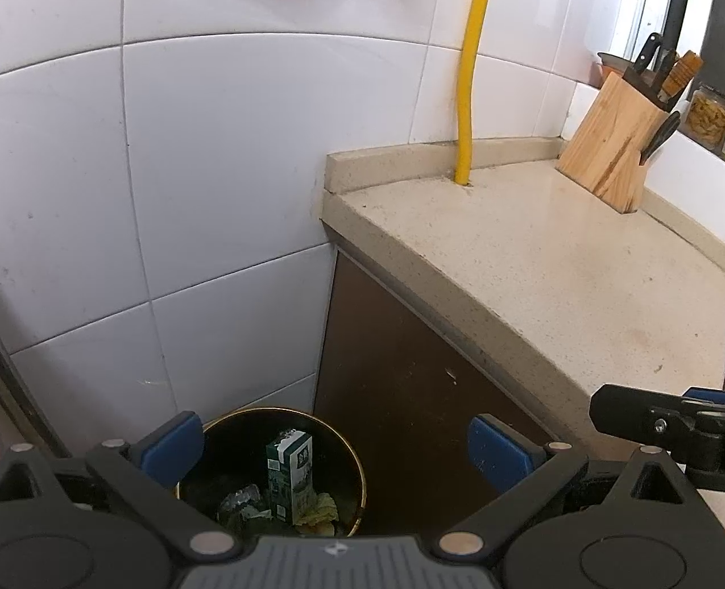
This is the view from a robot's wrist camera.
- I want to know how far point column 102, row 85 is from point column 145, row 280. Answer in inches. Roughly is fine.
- My estimate is 8 inches.
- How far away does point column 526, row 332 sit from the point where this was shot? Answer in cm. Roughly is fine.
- Its depth is about 32 centimeters.
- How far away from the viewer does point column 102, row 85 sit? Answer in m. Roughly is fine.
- I'd estimate 0.24 meters.
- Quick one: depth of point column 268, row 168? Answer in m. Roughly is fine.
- Maybe 0.40 meters.
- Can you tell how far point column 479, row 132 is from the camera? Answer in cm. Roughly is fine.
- Roughly 58 centimeters from the viewpoint.
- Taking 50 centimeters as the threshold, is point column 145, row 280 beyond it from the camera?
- no
